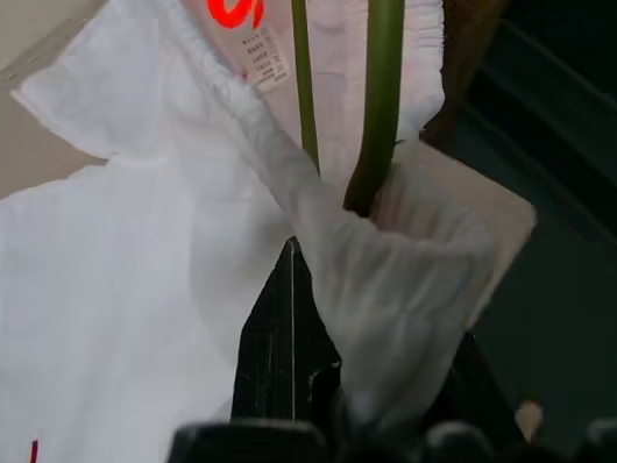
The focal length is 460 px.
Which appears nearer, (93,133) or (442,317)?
(442,317)

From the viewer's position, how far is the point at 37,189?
1.001 feet

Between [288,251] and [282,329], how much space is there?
0.01 m

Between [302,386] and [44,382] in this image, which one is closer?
[302,386]

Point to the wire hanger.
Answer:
(384, 72)

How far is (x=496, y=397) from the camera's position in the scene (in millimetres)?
66

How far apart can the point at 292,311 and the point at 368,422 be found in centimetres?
2.0

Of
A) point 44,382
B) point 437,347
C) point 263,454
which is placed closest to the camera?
point 263,454

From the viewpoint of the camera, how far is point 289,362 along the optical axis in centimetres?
6.6

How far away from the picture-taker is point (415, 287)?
0.219 ft

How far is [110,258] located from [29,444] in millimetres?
106

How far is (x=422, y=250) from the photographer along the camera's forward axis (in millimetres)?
67

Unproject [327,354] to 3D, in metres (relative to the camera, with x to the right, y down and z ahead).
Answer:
(0.003, 0.018, 0.068)

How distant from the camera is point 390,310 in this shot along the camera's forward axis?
67 mm

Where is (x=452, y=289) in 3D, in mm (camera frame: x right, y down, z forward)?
(21, 8, 67)

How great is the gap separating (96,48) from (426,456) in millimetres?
334

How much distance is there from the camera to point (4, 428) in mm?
244

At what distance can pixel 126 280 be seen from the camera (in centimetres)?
26.0
